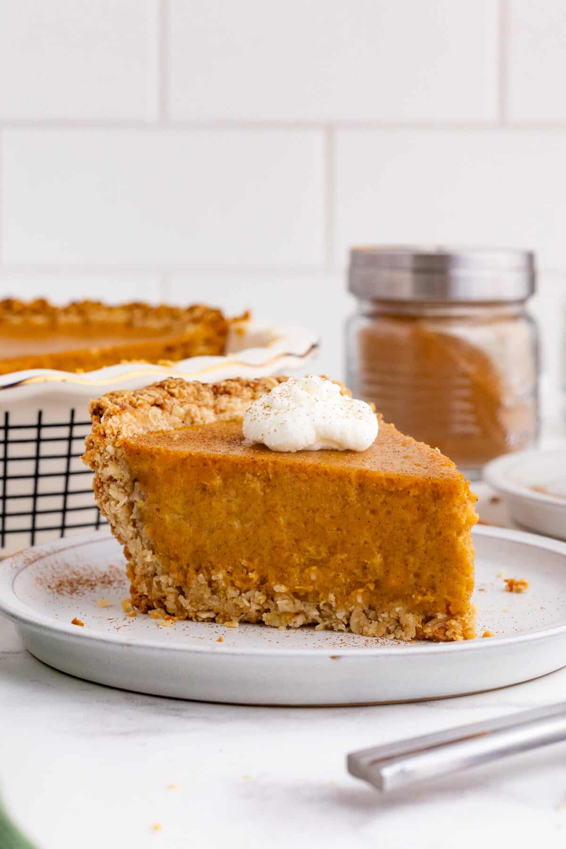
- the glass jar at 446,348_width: 3.2 inches.
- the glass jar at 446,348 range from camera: 25.4 inches.
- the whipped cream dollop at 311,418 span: 1.5 inches.
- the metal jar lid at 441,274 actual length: 2.9 inches.
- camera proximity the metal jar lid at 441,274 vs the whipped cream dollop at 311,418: The whipped cream dollop.
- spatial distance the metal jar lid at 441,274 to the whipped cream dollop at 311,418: 7.4 inches.
